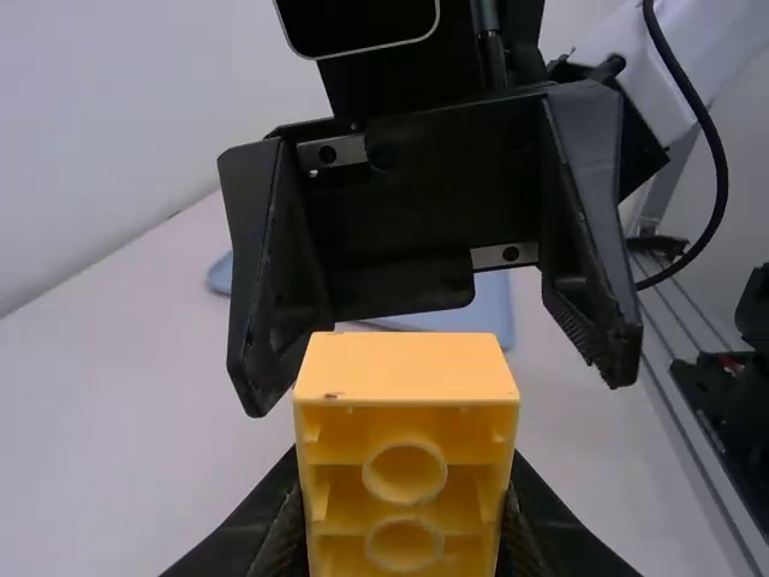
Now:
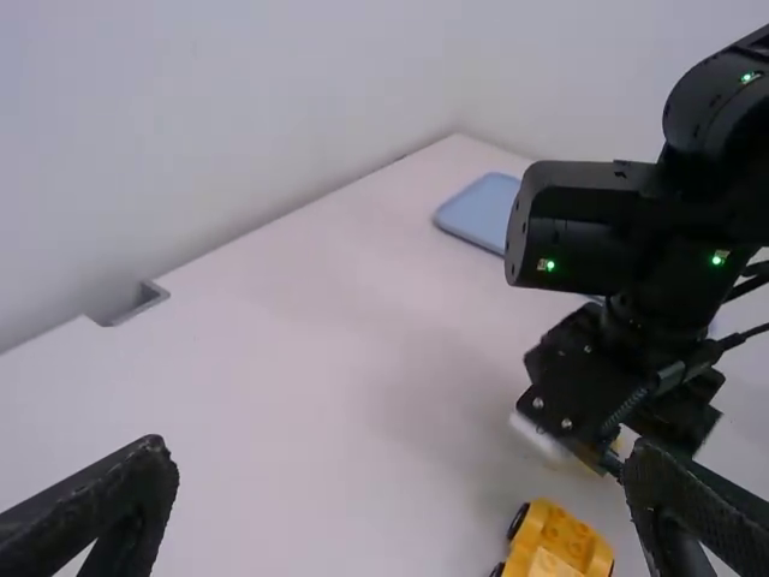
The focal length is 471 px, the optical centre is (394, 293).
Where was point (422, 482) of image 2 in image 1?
out of view
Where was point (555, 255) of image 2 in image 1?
moved
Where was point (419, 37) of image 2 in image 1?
[152, 83]
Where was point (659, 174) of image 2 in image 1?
moved
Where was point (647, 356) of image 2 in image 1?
moved
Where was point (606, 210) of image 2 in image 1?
moved
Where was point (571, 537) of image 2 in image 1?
out of view
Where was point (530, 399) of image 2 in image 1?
moved
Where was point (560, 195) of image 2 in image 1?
moved
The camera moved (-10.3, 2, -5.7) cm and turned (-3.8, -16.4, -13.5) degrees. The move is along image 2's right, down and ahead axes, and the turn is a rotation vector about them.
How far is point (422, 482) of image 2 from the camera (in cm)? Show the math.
Match in image 1: out of view, so can't triangulate
Estimated depth ≈ 33.7 cm
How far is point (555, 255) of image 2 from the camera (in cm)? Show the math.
Match in image 1: it moved, so can't triangulate
Estimated depth ≈ 24.4 cm
